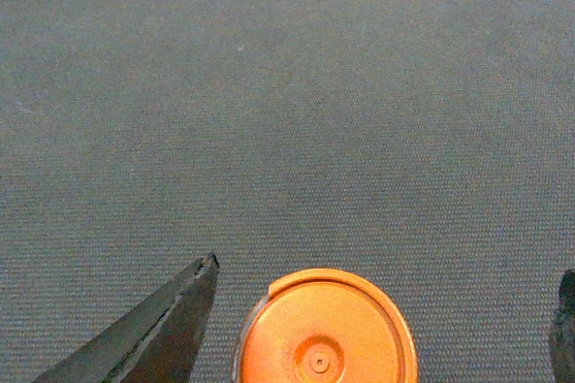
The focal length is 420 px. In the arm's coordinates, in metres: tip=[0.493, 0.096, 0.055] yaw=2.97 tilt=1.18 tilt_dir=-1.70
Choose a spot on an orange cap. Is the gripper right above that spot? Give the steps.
Orange cap: at (325, 349)
Spot straight below the gripper: (372, 281)
Offset right in the picture ≈ -0.012 m
Offset up in the picture ≈ -0.016 m
Picture right, in the arm's axes = (cos(yaw), sin(yaw)) = (cos(2.97), sin(2.97)) = (-0.985, 0.171)
Picture up, in the arm's axes = (-sin(yaw), cos(yaw)) = (-0.171, -0.985)
Move = offset right * picture right + offset up * picture up = -0.012 * (-0.985, 0.171) + (-0.016) * (-0.171, -0.985) = (0.015, 0.014) m
Goal = tip + move = (0.493, 0.096) + (0.015, 0.014) = (0.508, 0.110) m
Distance to move = sqrt(0.015^2 + 0.014^2) = 0.021 m
Lined up (within 0.02 m)? 0.021 >= 0.02, so no
